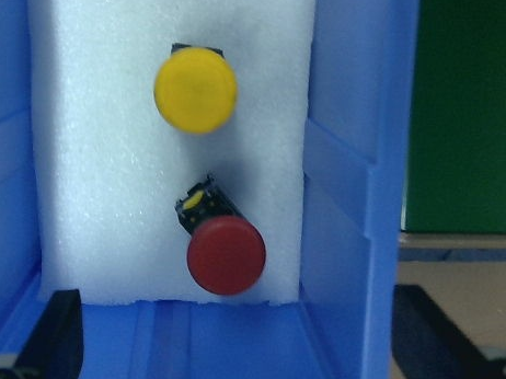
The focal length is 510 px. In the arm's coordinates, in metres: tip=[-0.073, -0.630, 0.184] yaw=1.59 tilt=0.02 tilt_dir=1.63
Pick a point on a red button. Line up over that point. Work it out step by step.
Red button: at (226, 256)
Going straight down, the gripper lands at: (217, 220)
Gap right in the image: about 0.004 m
Gap up in the image: about -0.017 m
Image right, in the arm's axes = (cos(yaw), sin(yaw)) = (cos(1.59), sin(1.59)) = (-0.019, 1.000)
Image up, in the arm's axes = (-sin(yaw), cos(yaw)) = (-1.000, -0.019)
Move = gap right * image right + gap up * image up = 0.004 * (-0.019, 1.000) + (-0.017) * (-1.000, -0.019) = (0.017, 0.004) m
Target = tip + move = (-0.073, -0.630) + (0.017, 0.004) = (-0.056, -0.626) m
Length of the move = sqrt(0.017^2 + 0.004^2) = 0.017 m
Lined up before moving (within 0.02 m)? 0.017 < 0.02, so yes
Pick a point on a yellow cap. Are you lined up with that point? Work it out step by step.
Yellow cap: at (196, 83)
Going straight down, the gripper lands at: (217, 220)
Gap right in the image: about -0.009 m
Gap up in the image: about 0.065 m
Image right, in the arm's axes = (cos(yaw), sin(yaw)) = (cos(1.59), sin(1.59)) = (-0.019, 1.000)
Image up, in the arm's axes = (-sin(yaw), cos(yaw)) = (-1.000, -0.019)
Move = gap right * image right + gap up * image up = -0.009 * (-0.019, 1.000) + 0.065 * (-1.000, -0.019) = (-0.065, -0.010) m
Target = tip + move = (-0.073, -0.630) + (-0.065, -0.010) = (-0.138, -0.640) m
Length of the move = sqrt((-0.065)^2 + (-0.010)^2) = 0.066 m
Lined up (within 0.02 m)? 0.066 >= 0.02, so no
